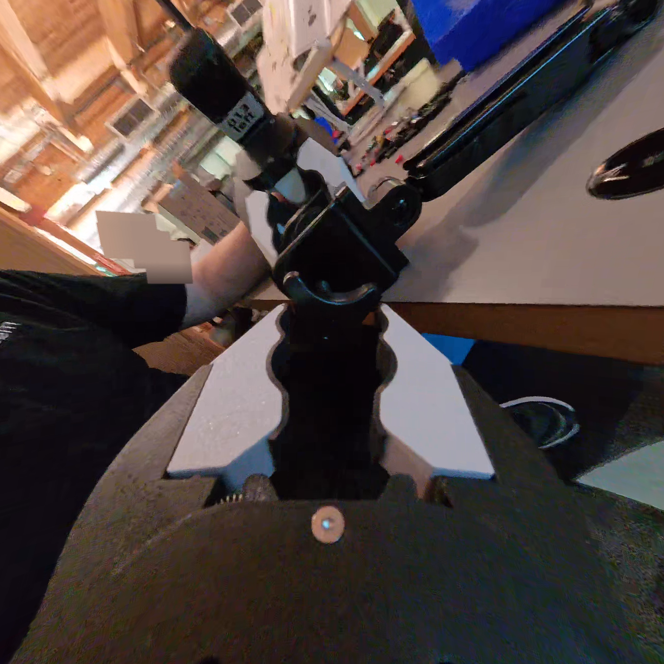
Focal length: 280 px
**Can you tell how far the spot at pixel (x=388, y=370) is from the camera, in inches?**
Roughly 4 inches.

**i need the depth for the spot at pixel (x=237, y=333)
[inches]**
Roughly 57 inches.

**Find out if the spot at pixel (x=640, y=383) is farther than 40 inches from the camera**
No.

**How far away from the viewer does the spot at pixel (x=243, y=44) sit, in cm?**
Roughly 483 centimeters.

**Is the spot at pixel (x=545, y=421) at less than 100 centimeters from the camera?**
Yes.

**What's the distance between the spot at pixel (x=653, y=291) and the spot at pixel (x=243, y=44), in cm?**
Roughly 708 centimeters.

